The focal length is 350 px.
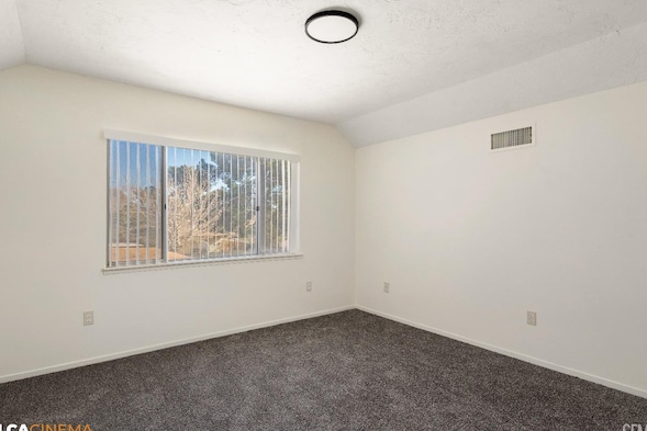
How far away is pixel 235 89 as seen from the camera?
10.5 ft

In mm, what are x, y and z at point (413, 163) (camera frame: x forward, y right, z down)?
(4032, 1029, -590)

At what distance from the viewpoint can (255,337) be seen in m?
3.54

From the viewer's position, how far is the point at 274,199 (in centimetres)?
407

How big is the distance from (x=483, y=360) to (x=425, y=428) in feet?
4.16

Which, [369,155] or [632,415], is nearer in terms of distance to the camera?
[632,415]

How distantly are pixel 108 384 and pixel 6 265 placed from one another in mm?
1169

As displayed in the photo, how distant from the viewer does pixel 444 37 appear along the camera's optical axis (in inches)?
91.2

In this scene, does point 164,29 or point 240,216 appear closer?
point 164,29

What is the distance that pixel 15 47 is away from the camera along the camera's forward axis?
2300 millimetres

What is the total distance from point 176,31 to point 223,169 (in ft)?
5.30

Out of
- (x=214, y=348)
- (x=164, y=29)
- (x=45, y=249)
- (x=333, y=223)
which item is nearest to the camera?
(x=164, y=29)

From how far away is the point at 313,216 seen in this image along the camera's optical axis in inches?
170

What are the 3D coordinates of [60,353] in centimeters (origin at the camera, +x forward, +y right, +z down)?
(271, -211, 111)

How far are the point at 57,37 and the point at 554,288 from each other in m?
4.09

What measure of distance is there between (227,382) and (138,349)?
108 cm

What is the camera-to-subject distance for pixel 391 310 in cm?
425

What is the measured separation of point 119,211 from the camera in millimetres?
3021

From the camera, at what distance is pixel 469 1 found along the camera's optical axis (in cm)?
193

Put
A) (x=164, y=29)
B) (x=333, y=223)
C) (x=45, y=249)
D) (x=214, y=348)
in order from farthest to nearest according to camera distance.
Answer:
(x=333, y=223)
(x=214, y=348)
(x=45, y=249)
(x=164, y=29)

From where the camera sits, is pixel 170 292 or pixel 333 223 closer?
pixel 170 292

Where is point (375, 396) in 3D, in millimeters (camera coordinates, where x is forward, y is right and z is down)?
(2387, 354, 1251)

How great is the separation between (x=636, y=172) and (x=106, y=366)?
428 centimetres
